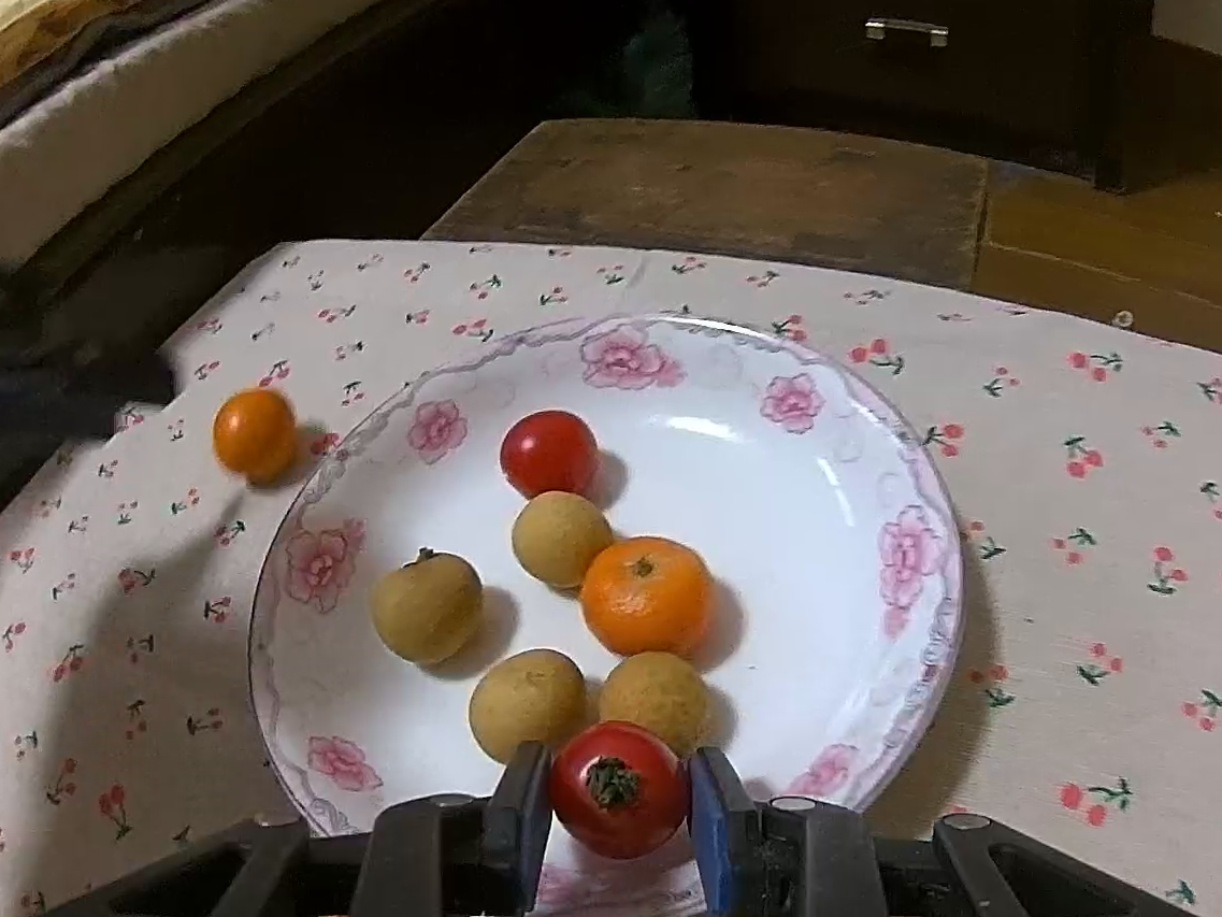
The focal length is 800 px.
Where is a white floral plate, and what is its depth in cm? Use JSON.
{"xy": [742, 445], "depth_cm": 24.1}
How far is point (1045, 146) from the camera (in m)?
0.751
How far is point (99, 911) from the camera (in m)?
0.060
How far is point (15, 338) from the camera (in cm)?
13.8
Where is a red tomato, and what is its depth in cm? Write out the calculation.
Position in the image: (616, 784)
Edges: (574, 738), (664, 841)
Size in the image = √((664 - 574)² + (841 - 738)²) = 137 px
True size ≈ 2.4 cm
Distance = focal length × true size / size in the image = 800 × 2.4 / 137 = 14.0 cm
